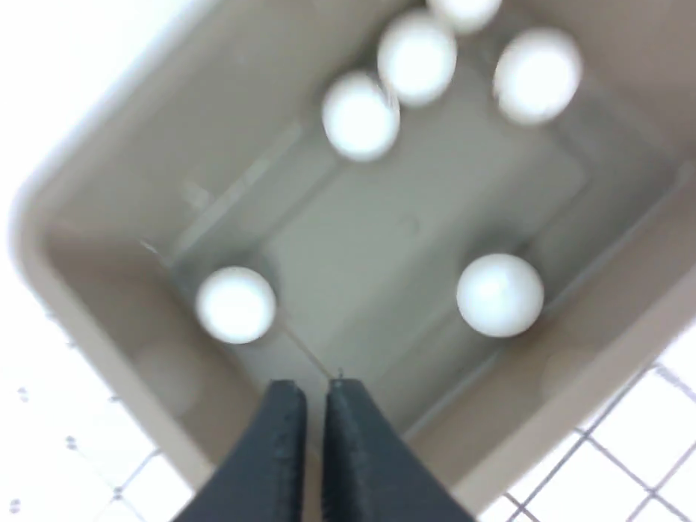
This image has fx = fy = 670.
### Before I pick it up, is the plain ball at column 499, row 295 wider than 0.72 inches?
Yes

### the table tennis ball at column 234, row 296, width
~1.5 inches

